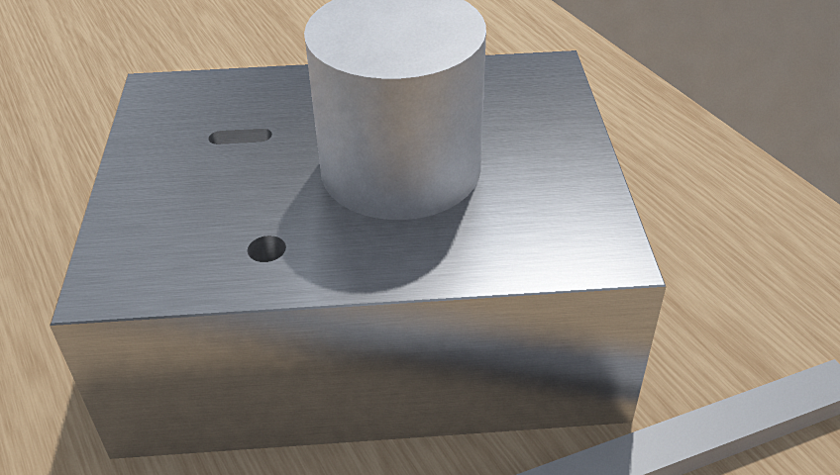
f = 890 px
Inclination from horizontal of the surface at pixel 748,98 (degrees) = 90
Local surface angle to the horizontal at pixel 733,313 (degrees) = 0
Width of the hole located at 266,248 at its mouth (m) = 0.01
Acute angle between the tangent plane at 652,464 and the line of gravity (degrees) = 89
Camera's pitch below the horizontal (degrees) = 43
